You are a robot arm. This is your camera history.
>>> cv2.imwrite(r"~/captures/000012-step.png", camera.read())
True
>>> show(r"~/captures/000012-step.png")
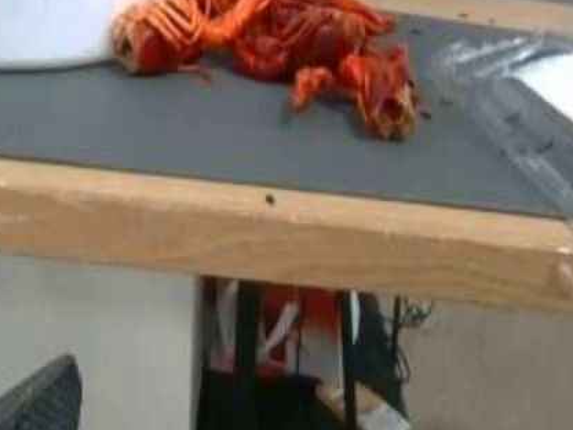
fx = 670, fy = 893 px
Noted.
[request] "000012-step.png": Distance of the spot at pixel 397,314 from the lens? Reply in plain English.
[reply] Looks like 173.6 cm.
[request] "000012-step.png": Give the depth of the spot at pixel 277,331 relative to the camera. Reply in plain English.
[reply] Somewhere near 124.1 cm.
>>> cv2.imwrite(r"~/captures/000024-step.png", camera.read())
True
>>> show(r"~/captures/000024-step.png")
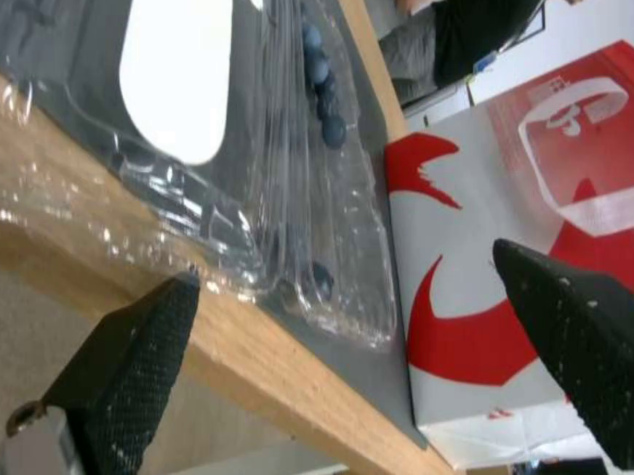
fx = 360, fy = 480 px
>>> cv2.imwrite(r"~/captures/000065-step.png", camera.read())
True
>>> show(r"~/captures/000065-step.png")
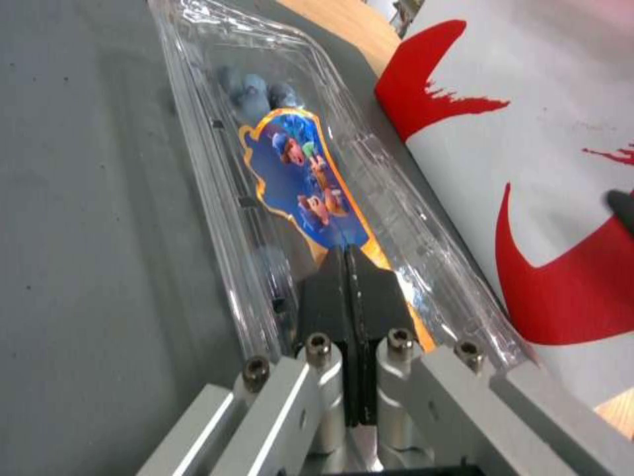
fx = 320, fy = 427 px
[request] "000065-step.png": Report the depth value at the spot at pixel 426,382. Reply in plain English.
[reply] About 8.3 cm from the camera.
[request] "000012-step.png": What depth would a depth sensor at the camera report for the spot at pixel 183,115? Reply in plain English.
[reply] The spot at pixel 183,115 sits about 33.1 cm away.
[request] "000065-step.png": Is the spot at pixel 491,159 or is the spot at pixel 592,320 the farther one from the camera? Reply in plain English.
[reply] The spot at pixel 491,159, it's more distant.
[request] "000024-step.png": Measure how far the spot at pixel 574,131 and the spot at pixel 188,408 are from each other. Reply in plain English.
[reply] Best guess: 104.8 cm.
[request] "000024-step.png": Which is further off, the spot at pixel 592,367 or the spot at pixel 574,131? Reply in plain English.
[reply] The farther one is the spot at pixel 574,131.
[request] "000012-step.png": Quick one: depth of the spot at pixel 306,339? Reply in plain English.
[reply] Around 129.9 cm.
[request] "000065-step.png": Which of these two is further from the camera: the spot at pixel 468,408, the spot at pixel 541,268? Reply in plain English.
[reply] Looks like the spot at pixel 541,268.
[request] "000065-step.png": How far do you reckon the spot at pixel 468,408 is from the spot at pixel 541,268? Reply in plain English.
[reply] Roughly 21.3 cm in a straight line.
